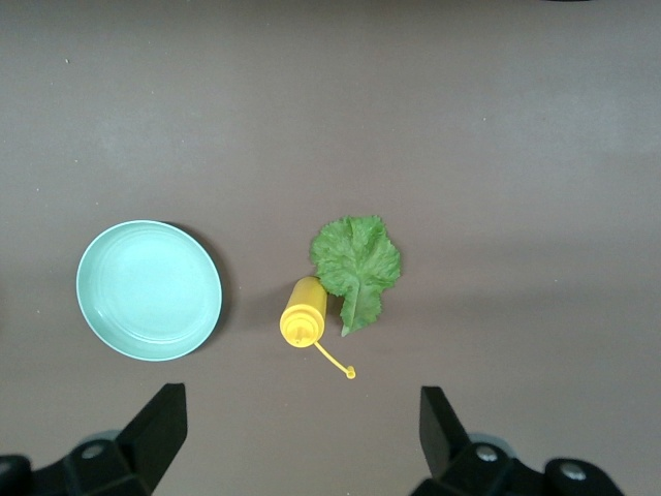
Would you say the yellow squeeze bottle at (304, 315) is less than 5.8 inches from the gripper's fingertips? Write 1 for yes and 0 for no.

0

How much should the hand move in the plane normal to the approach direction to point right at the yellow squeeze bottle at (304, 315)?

0.7 inches to the left / 1.5 inches down

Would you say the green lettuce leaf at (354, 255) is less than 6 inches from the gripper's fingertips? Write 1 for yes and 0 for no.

0

